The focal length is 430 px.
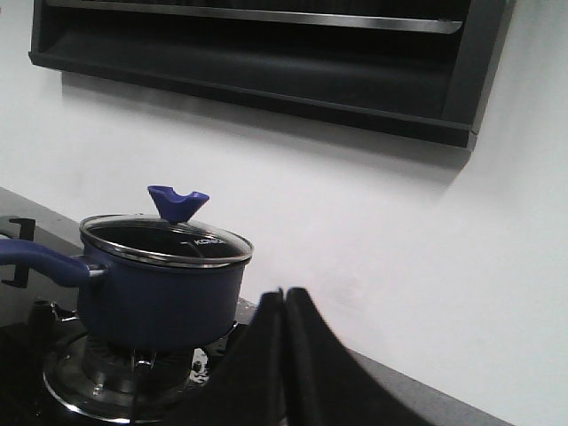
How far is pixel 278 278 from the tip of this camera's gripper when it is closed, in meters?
0.576

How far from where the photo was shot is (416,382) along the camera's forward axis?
0.567 meters

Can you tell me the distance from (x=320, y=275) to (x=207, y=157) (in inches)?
11.27

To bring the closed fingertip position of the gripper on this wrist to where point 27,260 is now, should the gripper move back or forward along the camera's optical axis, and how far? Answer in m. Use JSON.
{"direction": "forward", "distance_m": 0.200}

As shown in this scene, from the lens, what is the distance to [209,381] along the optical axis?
2.87 inches

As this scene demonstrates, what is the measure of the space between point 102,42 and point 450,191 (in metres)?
0.683

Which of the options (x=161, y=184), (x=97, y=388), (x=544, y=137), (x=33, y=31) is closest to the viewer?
(x=97, y=388)

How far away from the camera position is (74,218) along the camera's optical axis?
0.937m

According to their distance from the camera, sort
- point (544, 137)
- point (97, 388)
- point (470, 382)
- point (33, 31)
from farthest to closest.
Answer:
point (33, 31) > point (470, 382) > point (544, 137) > point (97, 388)

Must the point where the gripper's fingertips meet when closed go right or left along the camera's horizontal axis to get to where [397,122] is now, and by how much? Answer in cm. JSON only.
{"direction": "right", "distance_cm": 12.7}

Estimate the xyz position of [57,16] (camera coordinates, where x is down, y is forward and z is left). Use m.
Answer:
(-0.387, 0.906, 0.476)

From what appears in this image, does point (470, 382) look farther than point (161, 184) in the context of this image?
No

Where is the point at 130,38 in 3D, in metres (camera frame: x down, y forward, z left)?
(-0.296, 0.786, 0.281)

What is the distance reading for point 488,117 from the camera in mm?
525

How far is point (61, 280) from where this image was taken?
0.346m

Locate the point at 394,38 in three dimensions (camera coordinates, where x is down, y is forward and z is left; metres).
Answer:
(-0.203, 0.539, -0.132)

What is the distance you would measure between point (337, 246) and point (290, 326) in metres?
0.548

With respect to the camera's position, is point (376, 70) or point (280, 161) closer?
point (376, 70)

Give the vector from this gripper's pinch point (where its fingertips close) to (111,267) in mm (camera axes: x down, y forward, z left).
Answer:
(23, 255, 151)

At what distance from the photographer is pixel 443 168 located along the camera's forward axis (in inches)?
21.90

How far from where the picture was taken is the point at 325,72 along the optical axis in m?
0.587

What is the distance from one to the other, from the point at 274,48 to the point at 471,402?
0.540m

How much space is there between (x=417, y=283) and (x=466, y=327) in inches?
3.05

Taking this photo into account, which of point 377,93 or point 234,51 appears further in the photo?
point 234,51

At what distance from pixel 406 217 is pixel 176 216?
1.015 ft

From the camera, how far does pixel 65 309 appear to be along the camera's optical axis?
521mm

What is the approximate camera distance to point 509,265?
1.711 ft
